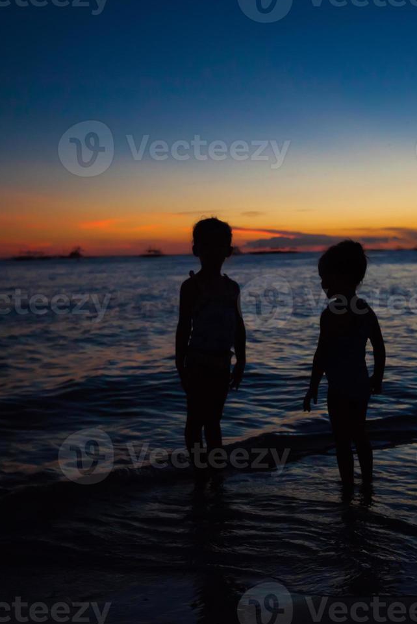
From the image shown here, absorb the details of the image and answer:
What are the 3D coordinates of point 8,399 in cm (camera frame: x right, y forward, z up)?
(-279, 790, -122)

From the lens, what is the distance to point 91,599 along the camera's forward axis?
3.03 m

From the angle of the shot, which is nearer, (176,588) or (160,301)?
(176,588)

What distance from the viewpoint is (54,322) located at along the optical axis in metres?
17.0

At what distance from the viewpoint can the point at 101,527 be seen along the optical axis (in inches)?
159

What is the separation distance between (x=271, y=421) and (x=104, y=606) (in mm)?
4037

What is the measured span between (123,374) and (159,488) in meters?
4.87

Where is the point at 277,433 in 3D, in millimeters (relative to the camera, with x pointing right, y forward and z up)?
(750, 6208, -1333)

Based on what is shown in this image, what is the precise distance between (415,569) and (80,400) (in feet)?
18.3

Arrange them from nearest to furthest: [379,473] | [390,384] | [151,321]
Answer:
[379,473], [390,384], [151,321]

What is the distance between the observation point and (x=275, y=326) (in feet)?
51.0

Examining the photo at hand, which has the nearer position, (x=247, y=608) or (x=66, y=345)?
(x=247, y=608)

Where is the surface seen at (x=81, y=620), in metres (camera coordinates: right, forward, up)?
(-0.63, 2.83, -1.54)

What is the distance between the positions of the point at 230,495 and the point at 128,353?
7293 millimetres

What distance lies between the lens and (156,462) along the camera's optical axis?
17.6 ft

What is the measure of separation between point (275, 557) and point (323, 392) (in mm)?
4806

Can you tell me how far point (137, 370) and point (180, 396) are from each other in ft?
6.56

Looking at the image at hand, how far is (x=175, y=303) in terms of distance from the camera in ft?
75.5

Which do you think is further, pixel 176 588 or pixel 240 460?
pixel 240 460

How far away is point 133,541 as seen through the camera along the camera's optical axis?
3761 mm

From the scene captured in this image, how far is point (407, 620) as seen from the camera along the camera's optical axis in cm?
264

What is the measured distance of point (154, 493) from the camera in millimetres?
4683

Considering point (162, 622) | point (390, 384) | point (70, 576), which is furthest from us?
point (390, 384)
